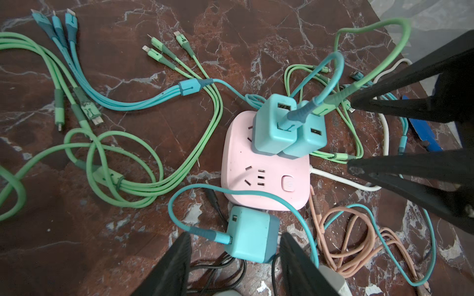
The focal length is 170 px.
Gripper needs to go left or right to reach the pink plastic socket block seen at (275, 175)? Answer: For the pink plastic socket block seen at (275, 175), it's right.
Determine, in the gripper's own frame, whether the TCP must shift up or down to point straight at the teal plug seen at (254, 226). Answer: To aim directly at the teal plug seen at (254, 226), the end effector must shift, in its own frame, down.
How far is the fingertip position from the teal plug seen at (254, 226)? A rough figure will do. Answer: About 7 centimetres from the teal plug seen at (254, 226).
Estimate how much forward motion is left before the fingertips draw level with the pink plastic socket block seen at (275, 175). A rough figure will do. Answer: 8 centimetres forward.
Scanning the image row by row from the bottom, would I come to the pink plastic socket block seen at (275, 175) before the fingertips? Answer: No.
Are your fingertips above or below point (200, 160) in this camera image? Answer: The fingertips appear below point (200, 160) in the camera image.
